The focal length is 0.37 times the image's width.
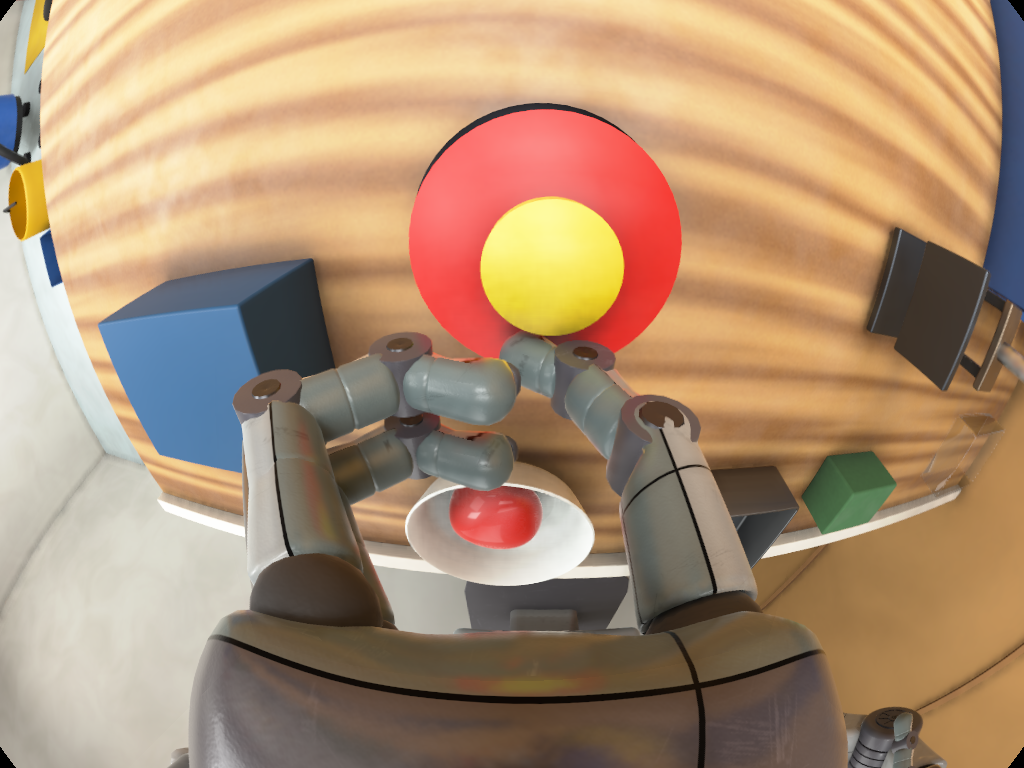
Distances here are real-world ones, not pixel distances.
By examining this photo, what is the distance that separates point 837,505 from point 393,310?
1.427ft

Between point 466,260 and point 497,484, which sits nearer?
point 497,484

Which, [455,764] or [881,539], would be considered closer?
[455,764]

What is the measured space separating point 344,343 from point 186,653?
77.76 inches

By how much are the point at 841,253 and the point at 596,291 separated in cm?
24.0

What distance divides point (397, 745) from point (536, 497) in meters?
0.267

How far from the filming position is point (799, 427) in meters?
0.273

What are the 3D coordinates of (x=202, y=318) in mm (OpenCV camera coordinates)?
(-157, -33, 145)

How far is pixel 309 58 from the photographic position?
0.138m

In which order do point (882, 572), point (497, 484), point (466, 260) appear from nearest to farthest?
point (497, 484) → point (466, 260) → point (882, 572)

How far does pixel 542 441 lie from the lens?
0.284m

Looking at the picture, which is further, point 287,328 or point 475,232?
point 287,328

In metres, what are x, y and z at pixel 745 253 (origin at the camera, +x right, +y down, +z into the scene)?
(0.147, -0.082, 0.197)

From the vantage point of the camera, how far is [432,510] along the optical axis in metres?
0.309

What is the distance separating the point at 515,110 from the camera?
117 millimetres

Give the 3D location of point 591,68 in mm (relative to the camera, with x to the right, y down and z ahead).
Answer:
(42, -165, 147)

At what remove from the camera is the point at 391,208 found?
19.3 centimetres

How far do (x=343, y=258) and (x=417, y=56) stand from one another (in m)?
0.129

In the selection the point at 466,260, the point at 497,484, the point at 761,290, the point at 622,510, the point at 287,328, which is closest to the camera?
the point at 622,510

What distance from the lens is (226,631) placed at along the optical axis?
0.085 ft

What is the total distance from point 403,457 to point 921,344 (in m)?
0.330

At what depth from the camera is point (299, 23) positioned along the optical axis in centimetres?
12.3

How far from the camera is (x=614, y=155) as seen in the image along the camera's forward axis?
100mm
